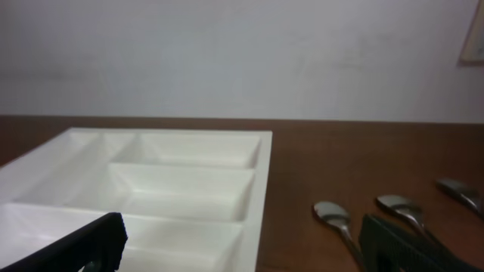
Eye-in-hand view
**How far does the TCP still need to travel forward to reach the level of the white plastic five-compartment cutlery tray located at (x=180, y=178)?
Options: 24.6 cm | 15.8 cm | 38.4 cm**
24.6 cm

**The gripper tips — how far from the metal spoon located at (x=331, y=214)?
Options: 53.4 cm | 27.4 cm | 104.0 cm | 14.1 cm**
27.4 cm

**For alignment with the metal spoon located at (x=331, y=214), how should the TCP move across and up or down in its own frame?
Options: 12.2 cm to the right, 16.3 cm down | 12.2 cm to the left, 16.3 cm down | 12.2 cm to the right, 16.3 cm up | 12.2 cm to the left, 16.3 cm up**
12.2 cm to the right, 16.3 cm down

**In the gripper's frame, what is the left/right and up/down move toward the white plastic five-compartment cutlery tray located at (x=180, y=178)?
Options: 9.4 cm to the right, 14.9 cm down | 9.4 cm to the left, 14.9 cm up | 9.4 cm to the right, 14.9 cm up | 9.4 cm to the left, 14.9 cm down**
9.4 cm to the left, 14.9 cm down

